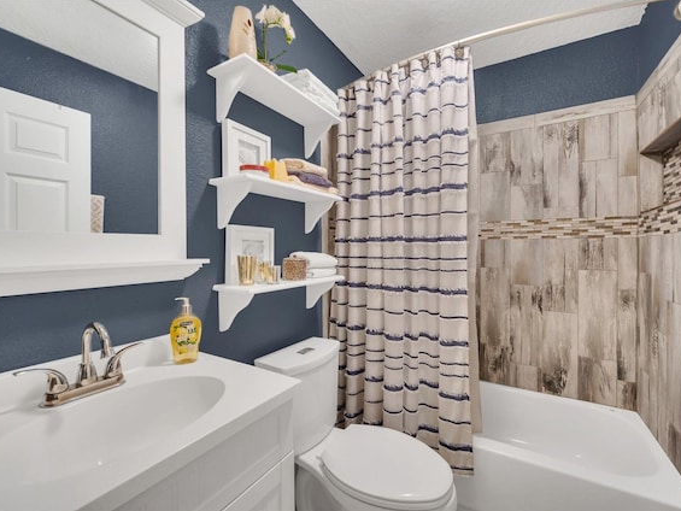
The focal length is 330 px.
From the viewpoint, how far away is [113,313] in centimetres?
100

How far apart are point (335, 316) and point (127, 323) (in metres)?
1.12

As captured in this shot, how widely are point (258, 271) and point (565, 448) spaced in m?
1.98

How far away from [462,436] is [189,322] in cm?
129

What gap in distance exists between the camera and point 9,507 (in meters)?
0.48

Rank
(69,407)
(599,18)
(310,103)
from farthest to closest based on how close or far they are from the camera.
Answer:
(599,18) → (310,103) → (69,407)

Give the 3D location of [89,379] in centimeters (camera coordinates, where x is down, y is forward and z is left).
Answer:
(32, 88, 65)

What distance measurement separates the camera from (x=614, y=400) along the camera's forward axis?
72.8 inches

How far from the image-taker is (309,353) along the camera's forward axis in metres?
1.45

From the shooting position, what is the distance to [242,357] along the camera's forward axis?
4.60 feet

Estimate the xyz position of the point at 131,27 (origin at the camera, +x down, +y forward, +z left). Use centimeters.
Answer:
(-71, 104, 65)

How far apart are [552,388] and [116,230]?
241cm

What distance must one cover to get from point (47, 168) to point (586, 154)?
249 cm

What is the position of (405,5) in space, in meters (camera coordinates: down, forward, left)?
(-1.28, 1.68, -0.34)

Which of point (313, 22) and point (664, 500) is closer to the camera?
point (664, 500)

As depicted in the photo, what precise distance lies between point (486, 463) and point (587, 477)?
378 millimetres

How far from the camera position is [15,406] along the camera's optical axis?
79cm

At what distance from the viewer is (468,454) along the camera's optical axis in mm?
1475

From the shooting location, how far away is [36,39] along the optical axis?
0.86m

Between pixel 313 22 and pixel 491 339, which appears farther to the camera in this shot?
pixel 491 339

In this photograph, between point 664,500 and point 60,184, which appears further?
point 664,500

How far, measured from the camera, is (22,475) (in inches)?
25.7

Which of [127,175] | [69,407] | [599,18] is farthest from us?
[599,18]
